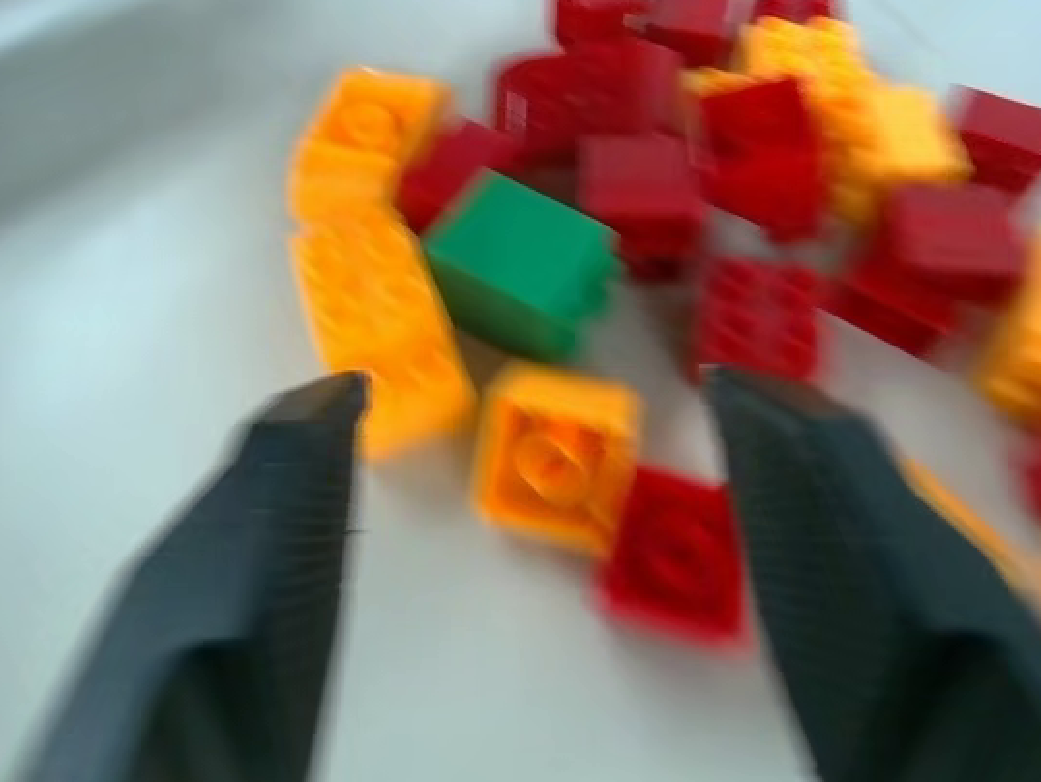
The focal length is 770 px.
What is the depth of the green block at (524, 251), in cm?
19.4
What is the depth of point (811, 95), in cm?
20.8
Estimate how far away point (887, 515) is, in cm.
6.7
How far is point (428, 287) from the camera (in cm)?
17.4
